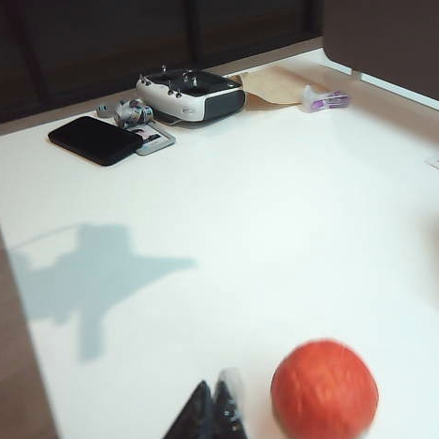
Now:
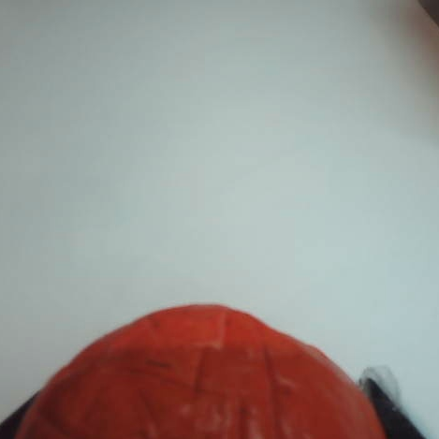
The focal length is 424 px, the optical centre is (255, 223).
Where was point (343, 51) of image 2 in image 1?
[401, 247]
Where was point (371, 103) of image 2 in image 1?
[408, 279]
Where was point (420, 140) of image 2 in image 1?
[426, 304]
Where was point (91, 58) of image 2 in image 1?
[273, 215]
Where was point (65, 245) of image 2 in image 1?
[264, 309]
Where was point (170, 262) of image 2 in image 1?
[308, 327]
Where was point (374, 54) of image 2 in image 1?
[416, 253]
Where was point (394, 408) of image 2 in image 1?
on the gripper
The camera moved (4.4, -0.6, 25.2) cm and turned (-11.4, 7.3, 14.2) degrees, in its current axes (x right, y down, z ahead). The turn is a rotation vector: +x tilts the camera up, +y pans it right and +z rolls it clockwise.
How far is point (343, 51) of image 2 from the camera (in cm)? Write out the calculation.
In image 1: (401, 247)
Lens distortion: small
Without the rotation = (401, 247) rotated by (11.4, -7.3, -14.2) degrees = (336, 134)
Shift in y = 134 − 51 = 83 px
Pixels from centre = 134 − 223 = -89 px
Depth = (focal length × move down − pixels from centre × move ahead) / shift = (424 × (-0.6) − (-89) × 25.2) / 83 = (-254.4 − (-2242.8)) / 83 = 1988.4 / 83 = 24.0 cm
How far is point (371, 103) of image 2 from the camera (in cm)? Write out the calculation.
In image 1: (408, 279)
Lens distortion: small
Without the rotation = (408, 279) rotated by (11.4, -7.3, -14.2) degrees = (348, 163)
Shift in y = 163 − 103 = 60 px
Pixels from centre = 163 − 223 = -60 px
Depth = (focal length × move down − pixels from centre × move ahead) / shift = (424 × (-0.6) − (-60) × 25.2) / 60 = (-254.4 − (-1512)) / 60 = 1257.6 / 60 = 21.0 cm
